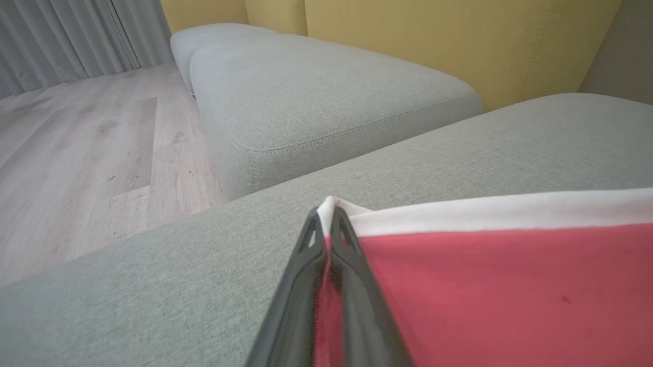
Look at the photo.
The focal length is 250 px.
> Is the point at column 495, row 53 or the point at column 77, row 310 the nearer one?
The point at column 77, row 310.
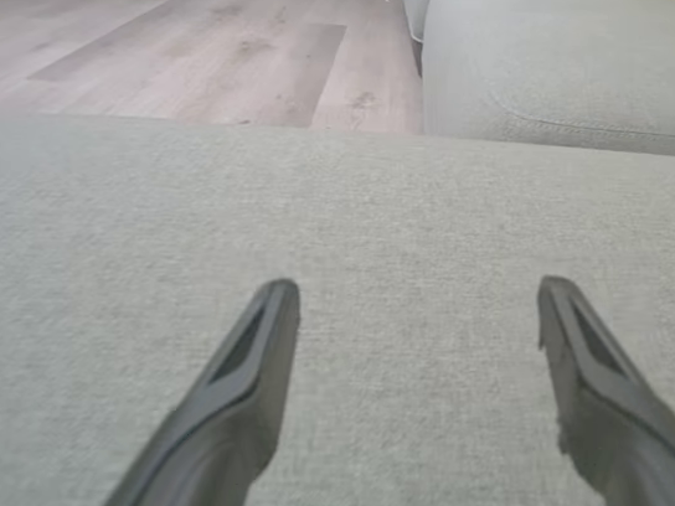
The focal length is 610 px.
> Is the point at column 144, row 70 or the point at column 180, row 41 the nearer one?
The point at column 144, row 70.
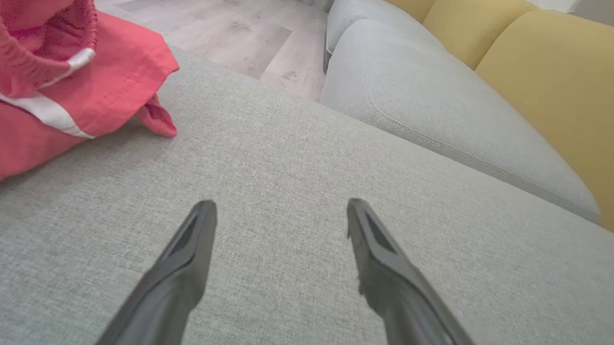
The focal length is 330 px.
> Is the point at column 301, row 274 or the point at column 424, row 304 the nearer one?
The point at column 424, row 304.
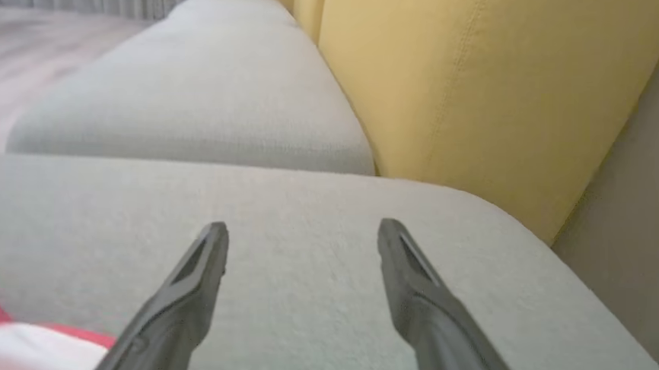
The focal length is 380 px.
> Is the point at column 0, row 339 or the point at column 238, row 350 the nearer one?
The point at column 0, row 339.
